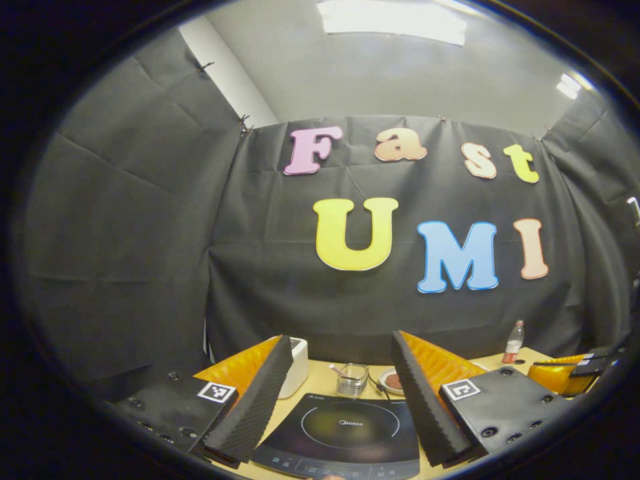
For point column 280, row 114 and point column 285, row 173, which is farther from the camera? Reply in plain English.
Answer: Point column 280, row 114 is farther.
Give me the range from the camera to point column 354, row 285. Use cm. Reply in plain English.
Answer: The depth is 82 centimeters.
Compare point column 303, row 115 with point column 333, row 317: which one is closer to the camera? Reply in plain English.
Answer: Point column 333, row 317 is nearer the lens.
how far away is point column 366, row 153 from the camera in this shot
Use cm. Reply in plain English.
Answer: 96 centimeters from the camera.
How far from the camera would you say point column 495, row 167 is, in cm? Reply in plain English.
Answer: That's 78 centimeters.
